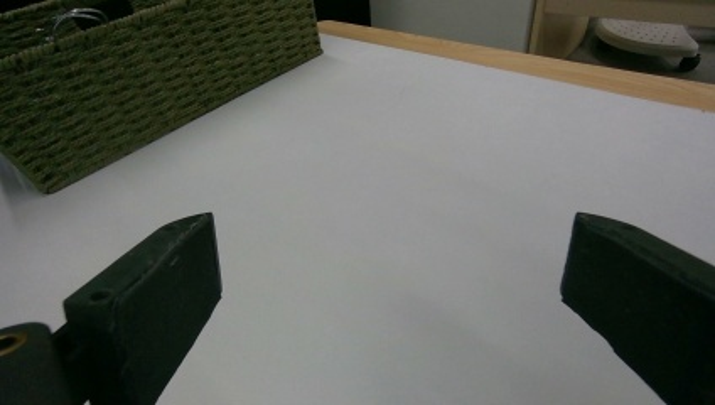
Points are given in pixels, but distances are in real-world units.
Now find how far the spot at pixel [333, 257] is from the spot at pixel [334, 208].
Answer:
4.8cm.
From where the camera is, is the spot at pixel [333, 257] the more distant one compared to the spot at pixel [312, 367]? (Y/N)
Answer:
Y.
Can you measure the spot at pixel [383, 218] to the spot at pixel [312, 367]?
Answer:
11.5cm.
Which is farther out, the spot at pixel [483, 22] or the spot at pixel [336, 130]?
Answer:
The spot at pixel [483, 22].
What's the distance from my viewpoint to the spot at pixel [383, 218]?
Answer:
27.1cm.
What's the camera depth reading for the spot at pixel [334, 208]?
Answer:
28.6cm.
